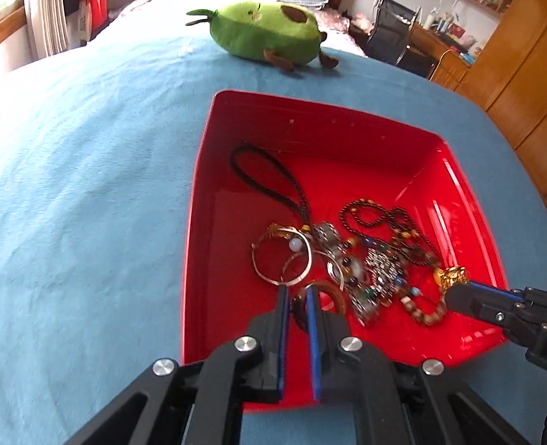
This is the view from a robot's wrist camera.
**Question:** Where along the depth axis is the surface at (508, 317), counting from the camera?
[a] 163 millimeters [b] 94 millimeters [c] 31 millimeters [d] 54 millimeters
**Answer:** [b] 94 millimeters

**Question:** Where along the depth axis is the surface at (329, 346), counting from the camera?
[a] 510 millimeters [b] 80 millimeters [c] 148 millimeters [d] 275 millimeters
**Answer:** [b] 80 millimeters

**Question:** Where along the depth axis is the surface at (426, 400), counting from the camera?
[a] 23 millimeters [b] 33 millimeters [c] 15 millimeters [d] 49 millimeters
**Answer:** [d] 49 millimeters

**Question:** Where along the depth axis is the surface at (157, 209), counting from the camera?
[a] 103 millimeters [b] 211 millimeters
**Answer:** [b] 211 millimeters

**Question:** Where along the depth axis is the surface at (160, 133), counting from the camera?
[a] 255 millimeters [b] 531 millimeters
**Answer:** [a] 255 millimeters

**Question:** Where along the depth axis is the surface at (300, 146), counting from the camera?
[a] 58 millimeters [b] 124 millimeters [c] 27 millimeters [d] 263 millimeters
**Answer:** [d] 263 millimeters

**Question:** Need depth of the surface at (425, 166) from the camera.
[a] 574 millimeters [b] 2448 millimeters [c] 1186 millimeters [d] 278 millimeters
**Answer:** [d] 278 millimeters

